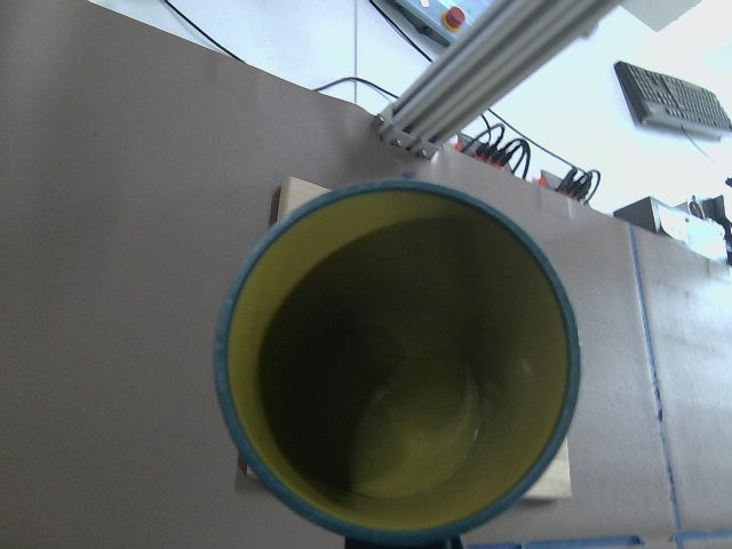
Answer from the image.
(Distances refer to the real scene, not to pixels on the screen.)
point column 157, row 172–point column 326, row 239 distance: 313 millimetres
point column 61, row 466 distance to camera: 316 millimetres
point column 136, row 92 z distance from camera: 414 millimetres
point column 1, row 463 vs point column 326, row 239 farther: point column 1, row 463
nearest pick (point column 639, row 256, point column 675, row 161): point column 639, row 256
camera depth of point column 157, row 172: 404 millimetres
